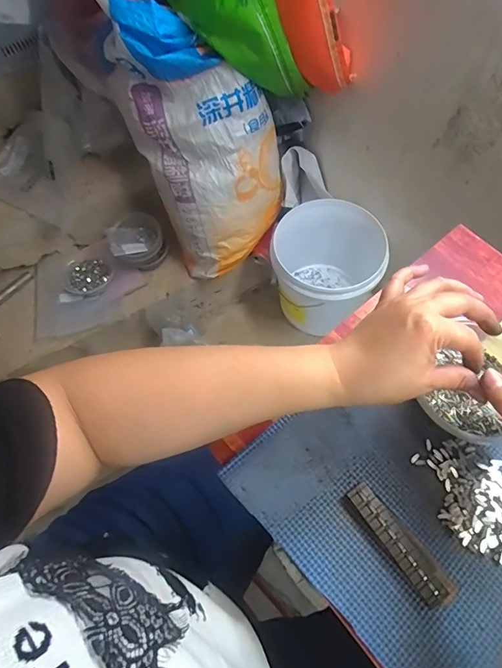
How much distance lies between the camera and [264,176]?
908 millimetres

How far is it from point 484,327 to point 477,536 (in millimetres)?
174

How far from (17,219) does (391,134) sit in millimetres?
875

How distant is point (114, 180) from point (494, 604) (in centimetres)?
105.6

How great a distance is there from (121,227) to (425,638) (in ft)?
3.229

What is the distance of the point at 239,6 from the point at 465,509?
0.727 metres

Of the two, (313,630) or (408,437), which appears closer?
(408,437)

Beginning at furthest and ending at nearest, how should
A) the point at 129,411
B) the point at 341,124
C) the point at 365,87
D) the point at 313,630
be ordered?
the point at 341,124 > the point at 365,87 > the point at 313,630 > the point at 129,411

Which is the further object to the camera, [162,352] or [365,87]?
[365,87]

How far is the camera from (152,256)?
1.043m

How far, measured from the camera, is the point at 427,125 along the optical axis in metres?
0.702

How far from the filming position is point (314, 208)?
1.010 metres

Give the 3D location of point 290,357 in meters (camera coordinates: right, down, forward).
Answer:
(0.031, 0.017, 0.318)

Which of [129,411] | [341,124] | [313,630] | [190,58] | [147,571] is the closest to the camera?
[129,411]

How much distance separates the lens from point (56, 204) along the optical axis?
1.069 meters

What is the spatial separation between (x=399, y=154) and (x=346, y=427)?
2.113ft

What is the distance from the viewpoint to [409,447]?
379 mm

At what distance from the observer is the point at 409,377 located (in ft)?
0.978

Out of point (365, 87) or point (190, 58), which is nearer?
point (190, 58)

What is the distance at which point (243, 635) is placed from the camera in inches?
15.58

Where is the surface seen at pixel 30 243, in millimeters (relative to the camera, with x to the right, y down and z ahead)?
(-556, -230, 1067)

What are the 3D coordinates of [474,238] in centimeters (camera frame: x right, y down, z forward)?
(27.2, -11.7, 49.1)

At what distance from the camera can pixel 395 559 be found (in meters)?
0.337
